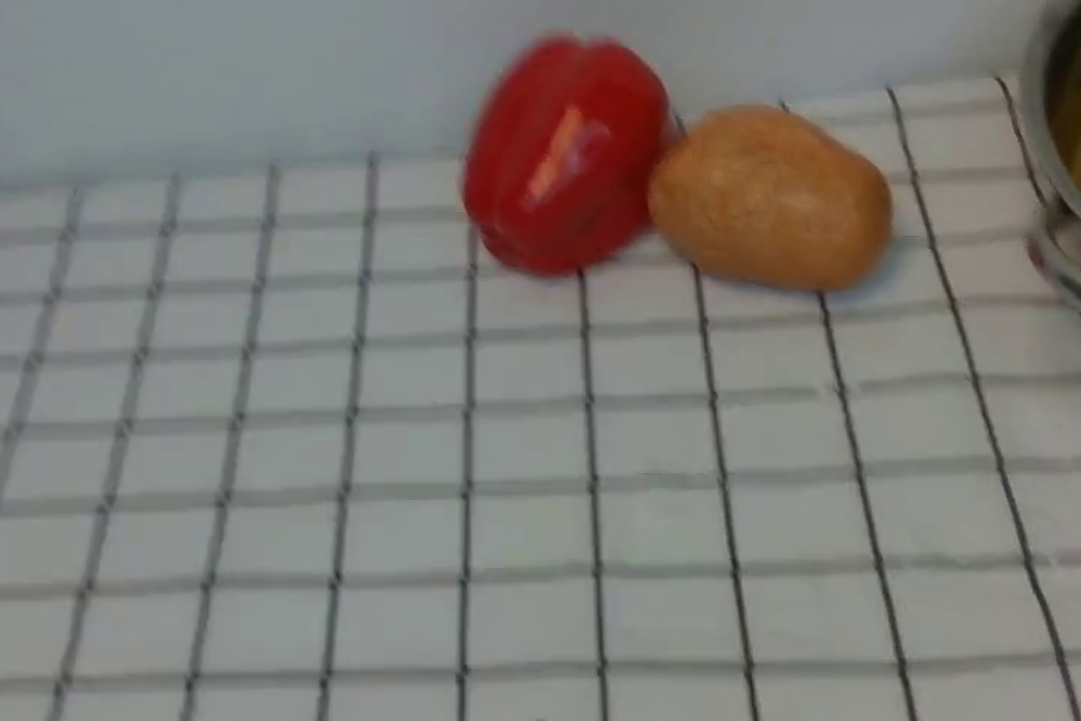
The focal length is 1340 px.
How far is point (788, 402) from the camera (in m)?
0.50
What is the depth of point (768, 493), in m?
0.47
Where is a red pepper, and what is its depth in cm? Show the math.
Position in the image: (573, 135)
Opposite edges: (536, 274), (599, 39)
Apparent span = √((599 − 536)² + (274 − 39)²) = 243 px
Real span ≈ 9.4 cm
Depth = focal length × real span ÷ apparent span = 1340 × 9.4 ÷ 243 = 51.8 cm
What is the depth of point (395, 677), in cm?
44.7
